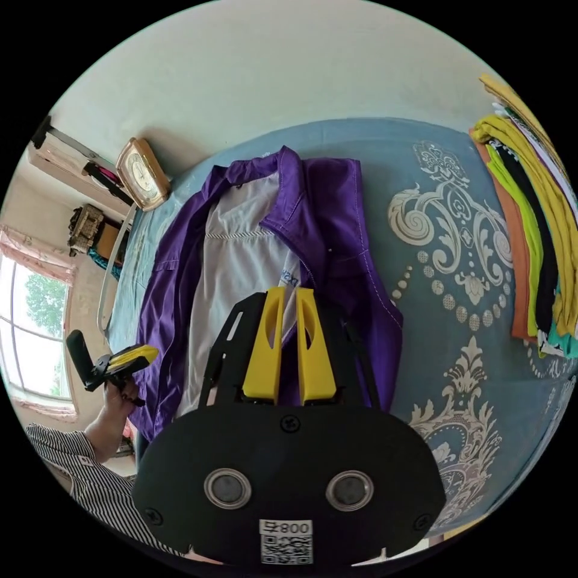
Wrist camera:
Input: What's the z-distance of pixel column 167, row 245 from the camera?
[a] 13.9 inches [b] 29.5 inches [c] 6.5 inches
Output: [a]
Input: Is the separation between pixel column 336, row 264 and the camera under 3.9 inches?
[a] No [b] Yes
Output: [a]
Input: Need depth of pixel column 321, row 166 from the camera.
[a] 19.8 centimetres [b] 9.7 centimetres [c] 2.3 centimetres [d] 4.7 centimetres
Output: [a]
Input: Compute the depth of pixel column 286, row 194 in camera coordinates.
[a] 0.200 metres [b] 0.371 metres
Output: [a]
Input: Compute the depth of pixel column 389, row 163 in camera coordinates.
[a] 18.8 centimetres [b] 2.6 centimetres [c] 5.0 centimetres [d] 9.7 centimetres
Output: [a]
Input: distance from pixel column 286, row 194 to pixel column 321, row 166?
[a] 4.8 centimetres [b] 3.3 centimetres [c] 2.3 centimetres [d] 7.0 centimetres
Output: [d]
